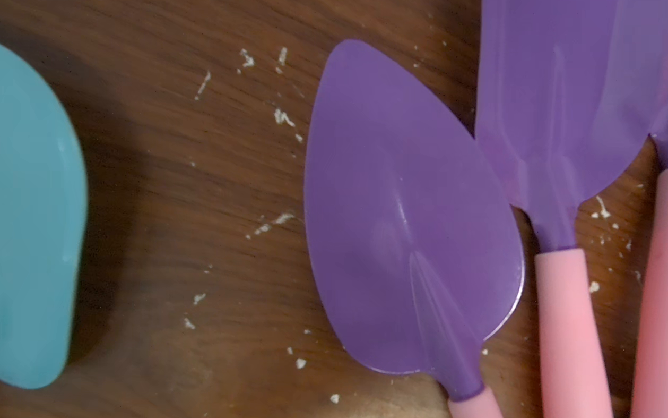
* **the pointed purple shovel located at (406, 241) depth (from camera):** 12 cm
* **camera depth of the spot at pixel (326, 141):** 12 cm
* **the spot at pixel (251, 184) distance from viewpoint:** 13 cm
* **the spot at pixel (382, 198) z distance from camera:** 12 cm
* **the spot at pixel (111, 121) camera distance:** 13 cm
* **the spot at pixel (584, 105) camera range:** 12 cm
* **estimated depth of the spot at pixel (667, 136):** 13 cm
* **depth of the spot at pixel (367, 67):** 12 cm
